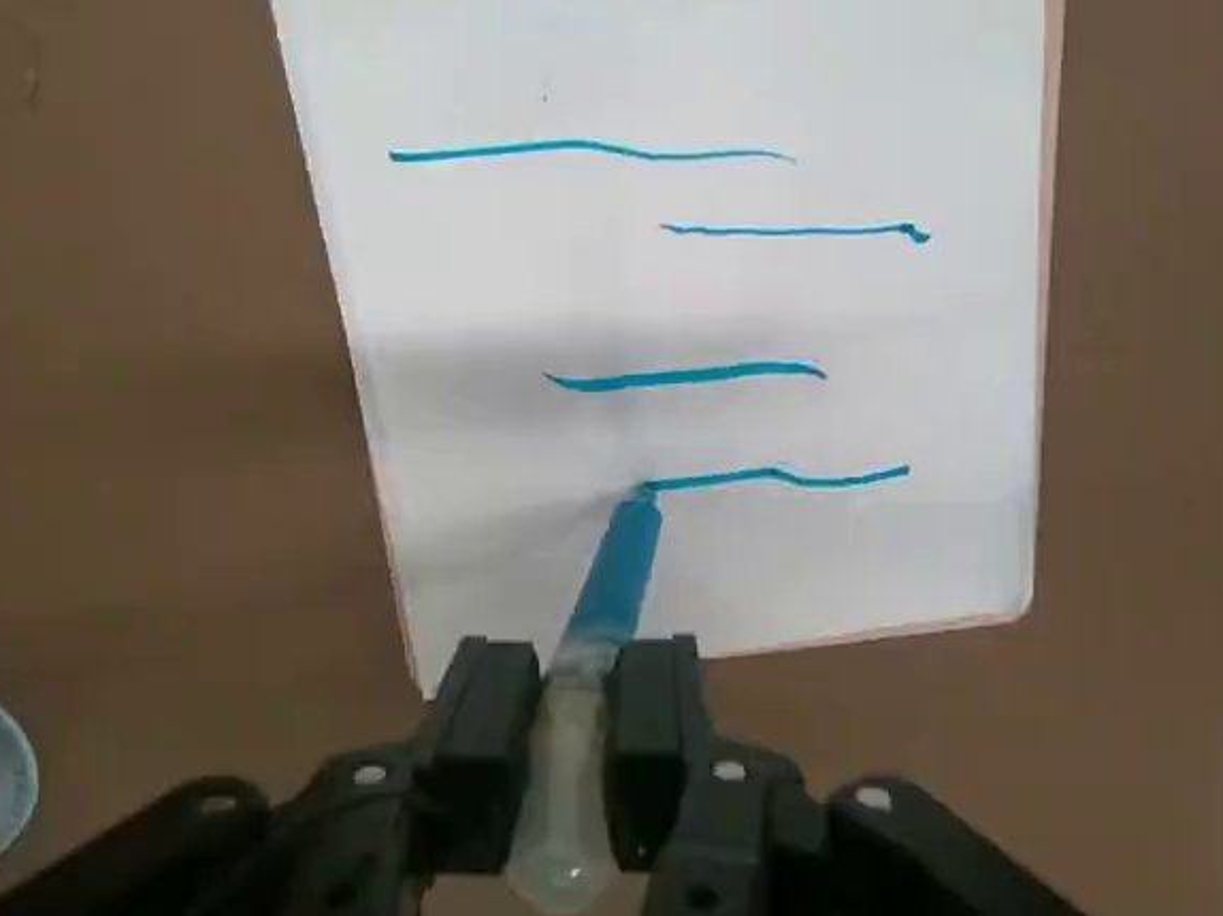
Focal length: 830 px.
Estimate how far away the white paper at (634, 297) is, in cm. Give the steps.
Real size ≈ 22.1 cm
Edges: (337, 297), (1040, 297)
Size in pixels = 1040 - 337 = 703 px
Depth = focal length × real size / size in pixels = 830 × 22.1 / 703 = 26.1 cm
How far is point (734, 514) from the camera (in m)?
0.276
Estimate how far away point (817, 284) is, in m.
0.257
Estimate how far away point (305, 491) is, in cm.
26.1
